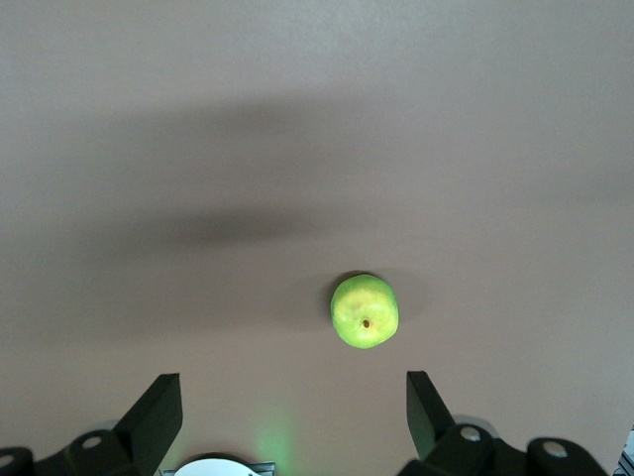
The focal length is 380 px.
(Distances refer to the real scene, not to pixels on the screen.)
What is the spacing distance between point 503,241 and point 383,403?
11.54 inches

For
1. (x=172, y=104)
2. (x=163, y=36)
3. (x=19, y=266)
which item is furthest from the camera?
(x=19, y=266)

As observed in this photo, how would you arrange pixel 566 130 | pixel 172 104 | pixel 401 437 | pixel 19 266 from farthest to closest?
pixel 401 437, pixel 19 266, pixel 566 130, pixel 172 104

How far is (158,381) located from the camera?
5.53 inches

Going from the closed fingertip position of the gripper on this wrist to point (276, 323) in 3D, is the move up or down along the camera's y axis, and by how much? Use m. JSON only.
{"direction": "down", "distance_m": 0.050}

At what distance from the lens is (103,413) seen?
21.93 inches

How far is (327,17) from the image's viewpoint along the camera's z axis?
1.156 ft

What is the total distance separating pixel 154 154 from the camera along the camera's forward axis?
15.75 inches

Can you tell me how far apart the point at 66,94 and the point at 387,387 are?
0.530m

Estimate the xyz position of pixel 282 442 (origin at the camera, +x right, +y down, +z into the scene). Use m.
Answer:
(-0.057, 0.319, 0.599)

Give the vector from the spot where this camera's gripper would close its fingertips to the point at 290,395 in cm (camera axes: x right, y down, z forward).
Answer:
(-3.1, 16.6, 39.1)

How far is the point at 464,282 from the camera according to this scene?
482 millimetres

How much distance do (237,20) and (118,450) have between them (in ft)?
1.182

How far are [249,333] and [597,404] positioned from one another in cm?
54.6

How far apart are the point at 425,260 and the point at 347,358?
177mm

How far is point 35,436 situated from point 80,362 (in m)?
0.177

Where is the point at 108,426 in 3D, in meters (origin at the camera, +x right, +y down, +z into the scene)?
(-0.312, 0.277, 0.562)

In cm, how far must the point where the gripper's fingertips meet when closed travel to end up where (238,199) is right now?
29.2

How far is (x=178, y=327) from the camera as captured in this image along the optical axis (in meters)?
0.496

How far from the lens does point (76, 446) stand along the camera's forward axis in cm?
10.1

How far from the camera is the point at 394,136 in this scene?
401 mm

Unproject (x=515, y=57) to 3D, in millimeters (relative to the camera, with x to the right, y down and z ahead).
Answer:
(192, -179, 372)

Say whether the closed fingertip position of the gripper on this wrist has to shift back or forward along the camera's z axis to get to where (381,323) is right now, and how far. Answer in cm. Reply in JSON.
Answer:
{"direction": "forward", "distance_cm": 26.4}

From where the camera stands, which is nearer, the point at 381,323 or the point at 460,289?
the point at 381,323

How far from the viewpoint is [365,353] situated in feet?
1.728

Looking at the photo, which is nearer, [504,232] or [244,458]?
[504,232]

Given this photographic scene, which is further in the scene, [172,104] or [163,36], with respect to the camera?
[172,104]
